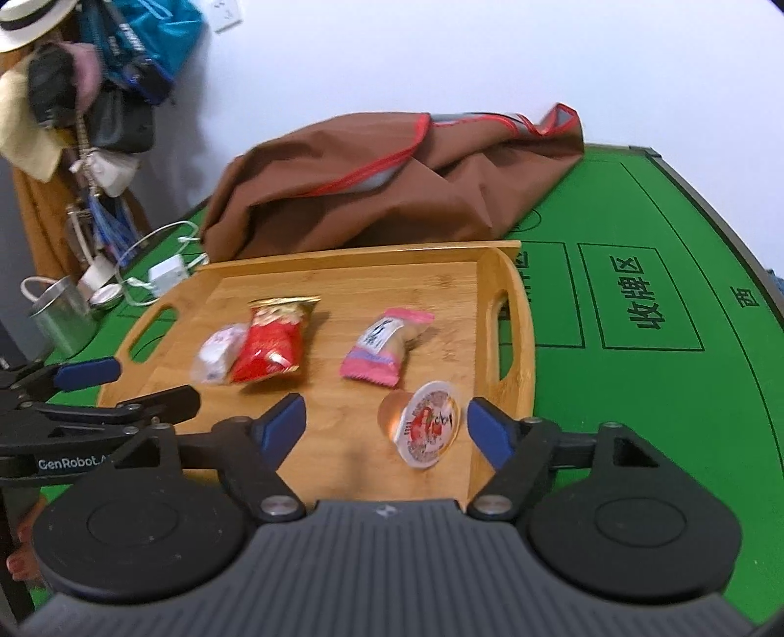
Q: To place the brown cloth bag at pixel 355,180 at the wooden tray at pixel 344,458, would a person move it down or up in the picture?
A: down
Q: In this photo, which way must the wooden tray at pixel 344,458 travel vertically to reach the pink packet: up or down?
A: up
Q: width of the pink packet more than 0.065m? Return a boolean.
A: false
